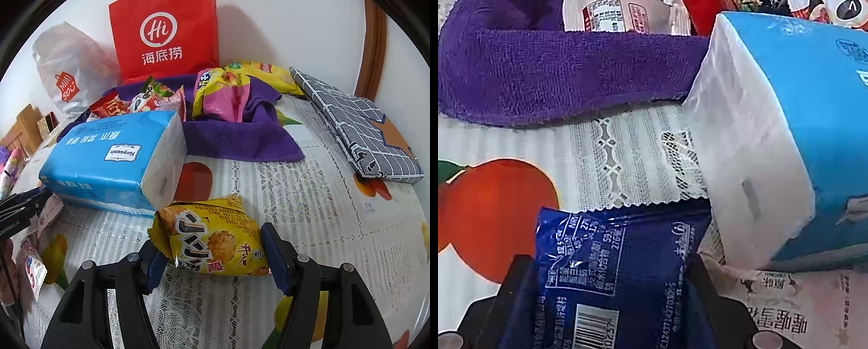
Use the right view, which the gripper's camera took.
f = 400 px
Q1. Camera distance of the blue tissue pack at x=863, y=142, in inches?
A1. That's 4.1 in.

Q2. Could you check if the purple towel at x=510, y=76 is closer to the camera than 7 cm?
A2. no

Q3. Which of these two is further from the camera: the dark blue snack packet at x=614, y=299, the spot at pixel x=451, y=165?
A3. The spot at pixel x=451, y=165 lies farther out.

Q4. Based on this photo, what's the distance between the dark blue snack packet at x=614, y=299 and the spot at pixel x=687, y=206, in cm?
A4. approx 3.2 cm

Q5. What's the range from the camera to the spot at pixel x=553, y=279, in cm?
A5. The depth is 10.4 cm.

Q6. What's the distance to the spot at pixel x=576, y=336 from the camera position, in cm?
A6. Roughly 10.0 cm from the viewpoint.

